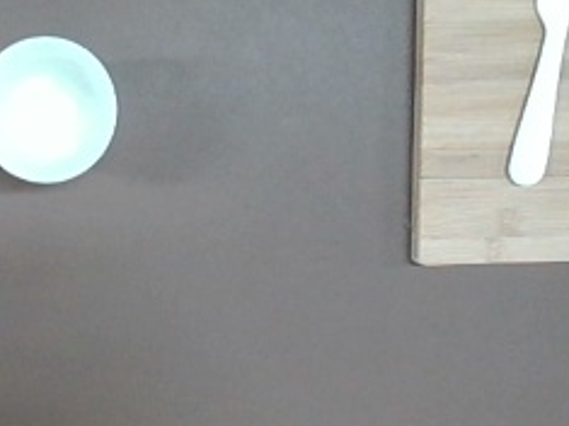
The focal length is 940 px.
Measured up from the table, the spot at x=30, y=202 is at 0.0 cm.
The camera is 60.1 cm above the table.
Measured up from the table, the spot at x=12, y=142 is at 6.9 cm.
